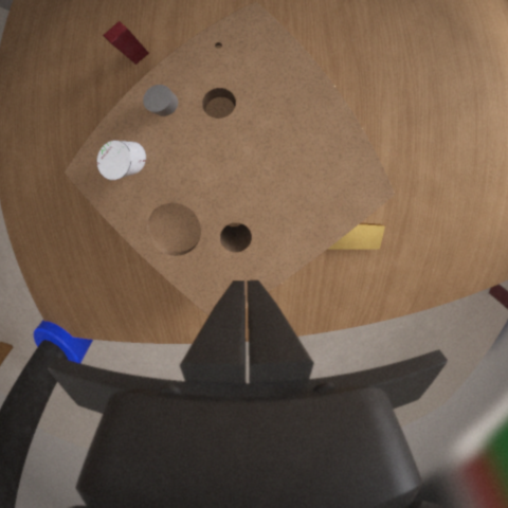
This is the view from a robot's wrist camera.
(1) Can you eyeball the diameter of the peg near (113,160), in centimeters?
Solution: About 2.1 cm.
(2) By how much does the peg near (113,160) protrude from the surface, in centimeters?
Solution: About 2.3 cm.
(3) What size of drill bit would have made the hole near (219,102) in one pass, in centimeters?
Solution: About 1.9 cm.
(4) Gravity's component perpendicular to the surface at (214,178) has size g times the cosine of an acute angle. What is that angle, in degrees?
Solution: About 0 degrees.
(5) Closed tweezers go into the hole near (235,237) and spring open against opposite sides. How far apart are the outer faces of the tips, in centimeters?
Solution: About 2.0 cm.
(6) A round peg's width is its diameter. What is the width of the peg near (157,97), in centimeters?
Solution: About 1.6 cm.
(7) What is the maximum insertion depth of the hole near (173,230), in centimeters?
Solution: About 0.7 cm.
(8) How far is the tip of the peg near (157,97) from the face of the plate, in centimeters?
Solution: About 1.6 cm.
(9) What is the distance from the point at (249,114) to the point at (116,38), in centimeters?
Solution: About 11.0 cm.
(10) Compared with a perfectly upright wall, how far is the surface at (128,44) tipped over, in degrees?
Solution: About 0 degrees.
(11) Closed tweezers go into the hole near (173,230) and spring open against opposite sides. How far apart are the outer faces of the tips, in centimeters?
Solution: About 3.6 cm.
